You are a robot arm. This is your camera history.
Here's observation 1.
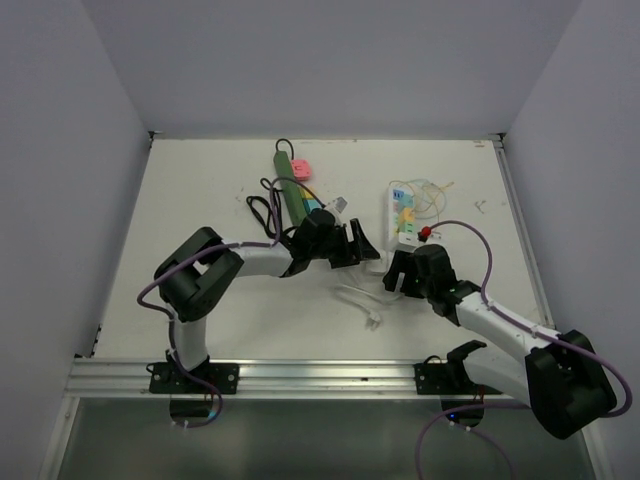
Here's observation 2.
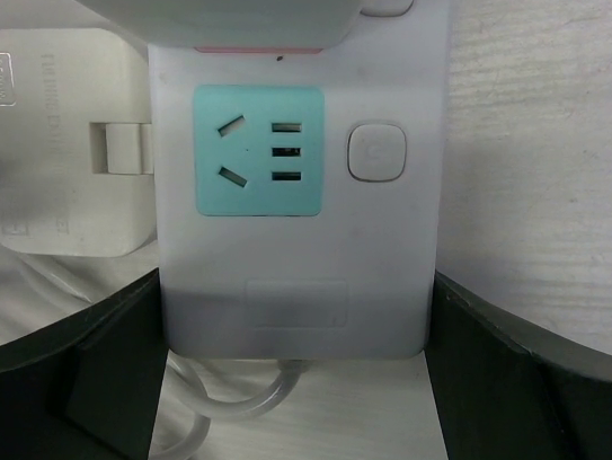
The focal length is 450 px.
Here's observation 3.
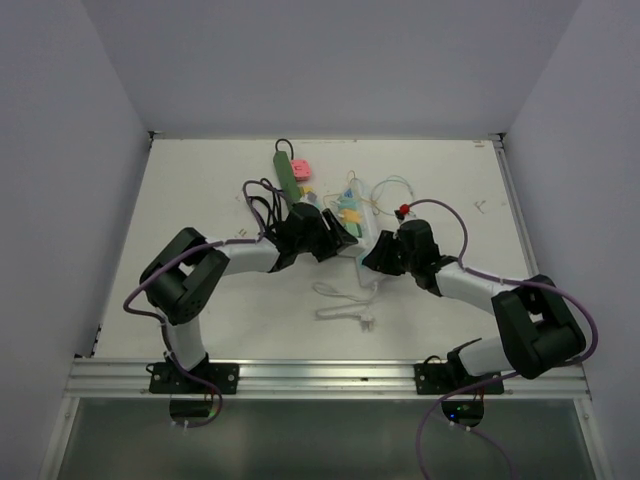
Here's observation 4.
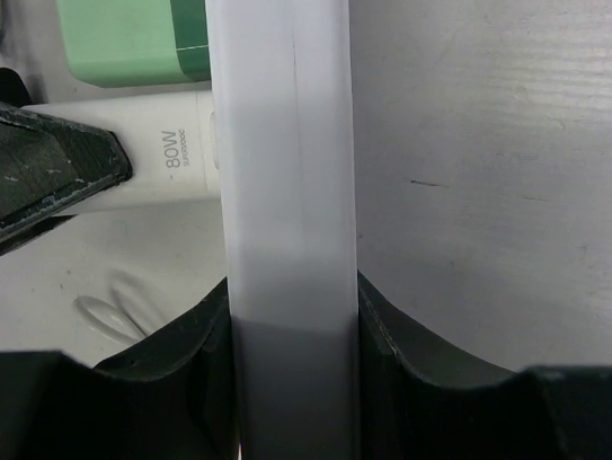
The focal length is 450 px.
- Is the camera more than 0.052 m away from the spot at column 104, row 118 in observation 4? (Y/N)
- Y.
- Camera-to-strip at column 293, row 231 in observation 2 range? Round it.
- 0.12 m.
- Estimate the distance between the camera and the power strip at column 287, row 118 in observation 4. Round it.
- 0.09 m.
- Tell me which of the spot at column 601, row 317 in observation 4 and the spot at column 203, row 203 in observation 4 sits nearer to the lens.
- The spot at column 601, row 317 in observation 4.
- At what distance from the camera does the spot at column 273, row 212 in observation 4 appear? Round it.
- 0.10 m.
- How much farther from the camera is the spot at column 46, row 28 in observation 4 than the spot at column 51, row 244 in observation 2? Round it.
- 0.11 m.
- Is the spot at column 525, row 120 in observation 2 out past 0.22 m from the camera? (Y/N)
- N.
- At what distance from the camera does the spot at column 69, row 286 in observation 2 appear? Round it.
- 0.20 m.
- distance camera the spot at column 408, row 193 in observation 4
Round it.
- 0.16 m.
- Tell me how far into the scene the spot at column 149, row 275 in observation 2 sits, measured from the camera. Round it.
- 0.13 m.
